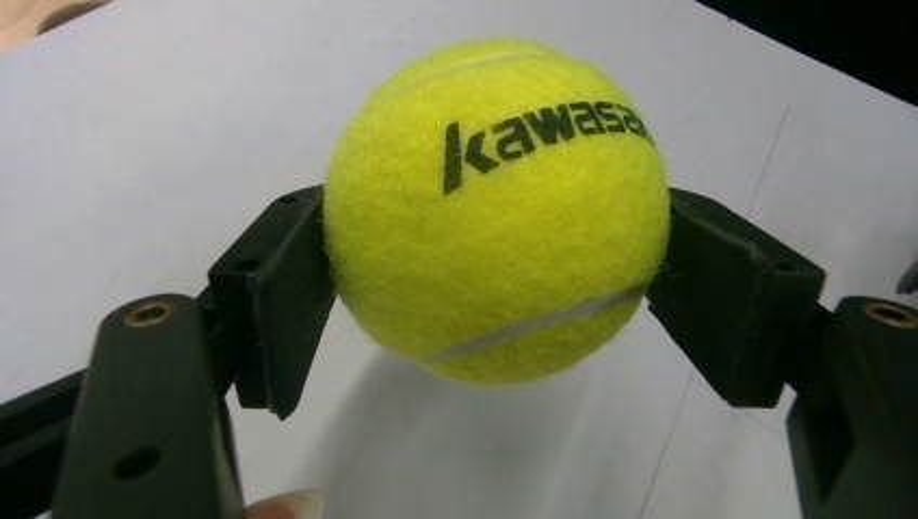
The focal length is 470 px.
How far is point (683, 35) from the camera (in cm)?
28.0
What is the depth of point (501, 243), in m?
0.072
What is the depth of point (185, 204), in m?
0.174
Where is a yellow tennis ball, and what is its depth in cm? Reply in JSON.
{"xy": [492, 204], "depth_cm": 7.2}
